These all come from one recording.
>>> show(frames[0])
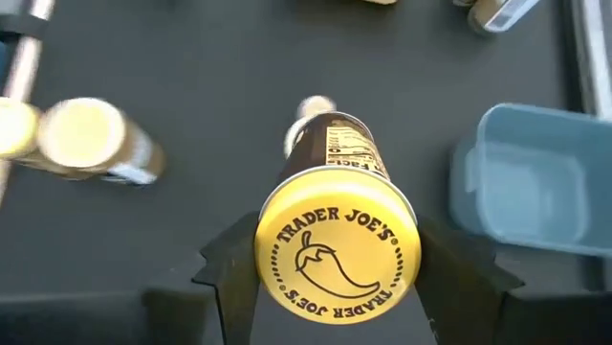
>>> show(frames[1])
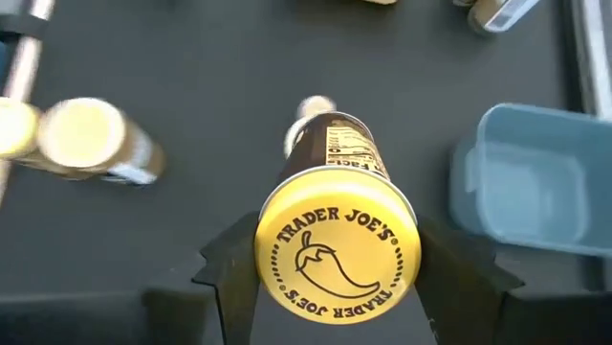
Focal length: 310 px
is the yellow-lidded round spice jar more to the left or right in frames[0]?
left
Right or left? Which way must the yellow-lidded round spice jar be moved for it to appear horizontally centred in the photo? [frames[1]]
right
